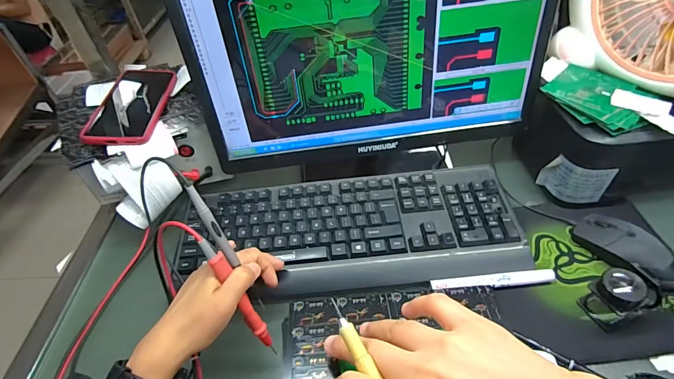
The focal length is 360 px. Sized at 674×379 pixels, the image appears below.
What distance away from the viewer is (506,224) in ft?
1.48

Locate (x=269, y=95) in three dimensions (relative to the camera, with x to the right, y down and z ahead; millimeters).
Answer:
(-84, -118, 450)

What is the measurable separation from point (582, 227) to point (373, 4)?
0.38 m

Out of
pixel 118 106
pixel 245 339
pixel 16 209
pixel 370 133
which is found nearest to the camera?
pixel 245 339

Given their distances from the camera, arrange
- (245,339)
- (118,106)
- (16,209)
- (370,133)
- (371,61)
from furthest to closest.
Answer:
(16,209) → (118,106) → (370,133) → (371,61) → (245,339)

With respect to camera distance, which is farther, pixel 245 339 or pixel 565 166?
pixel 565 166

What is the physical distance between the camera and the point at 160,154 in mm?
445

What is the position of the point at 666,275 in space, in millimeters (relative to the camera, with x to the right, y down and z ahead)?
(376, 98, 412)

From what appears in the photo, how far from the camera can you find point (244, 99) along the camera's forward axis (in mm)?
451

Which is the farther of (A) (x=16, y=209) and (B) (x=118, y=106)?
(A) (x=16, y=209)

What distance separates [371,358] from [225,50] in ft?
1.19

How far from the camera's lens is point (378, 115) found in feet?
1.58

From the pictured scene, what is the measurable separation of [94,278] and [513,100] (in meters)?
0.60

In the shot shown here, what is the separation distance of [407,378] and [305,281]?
0.26 m

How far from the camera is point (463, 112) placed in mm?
494

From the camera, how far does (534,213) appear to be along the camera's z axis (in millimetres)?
507

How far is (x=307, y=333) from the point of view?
11.38 inches

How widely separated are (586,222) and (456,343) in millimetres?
372

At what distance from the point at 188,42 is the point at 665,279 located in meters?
0.60

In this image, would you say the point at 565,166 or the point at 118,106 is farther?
the point at 118,106

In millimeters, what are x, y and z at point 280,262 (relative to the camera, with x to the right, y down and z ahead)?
(-65, 84, 416)

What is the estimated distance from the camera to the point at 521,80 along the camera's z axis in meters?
0.48

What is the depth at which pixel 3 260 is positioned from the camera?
1350 mm
